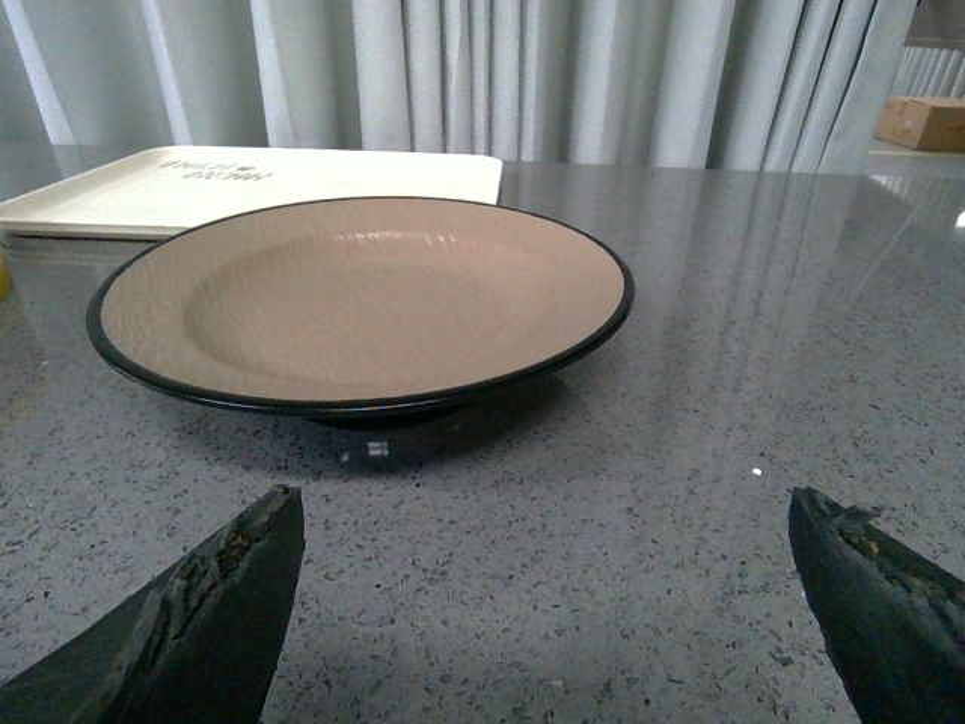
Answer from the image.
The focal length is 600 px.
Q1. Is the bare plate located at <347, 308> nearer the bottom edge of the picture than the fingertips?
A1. no

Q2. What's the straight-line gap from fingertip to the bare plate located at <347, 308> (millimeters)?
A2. 215 mm

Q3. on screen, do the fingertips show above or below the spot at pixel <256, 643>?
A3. above

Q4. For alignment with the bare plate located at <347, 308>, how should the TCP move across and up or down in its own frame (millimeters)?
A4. 75 mm left / 52 mm down

